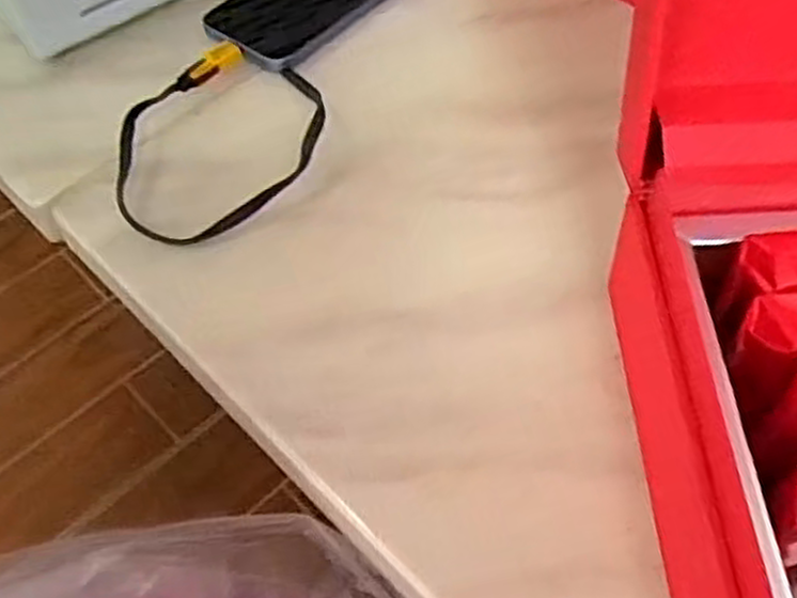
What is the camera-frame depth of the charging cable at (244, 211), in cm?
44.5
